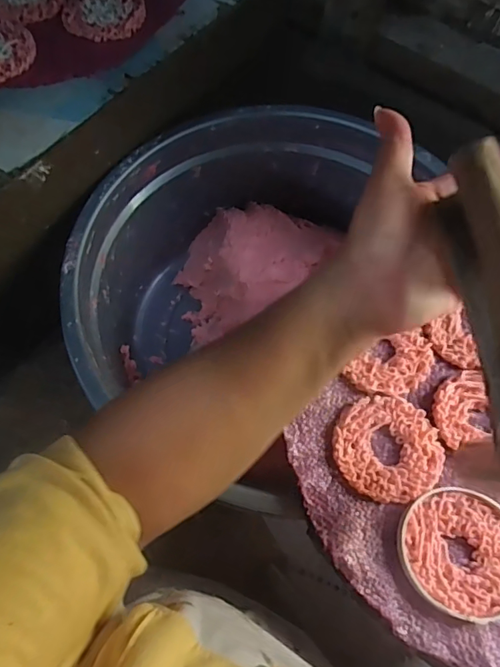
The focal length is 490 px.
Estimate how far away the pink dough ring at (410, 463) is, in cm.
38.0
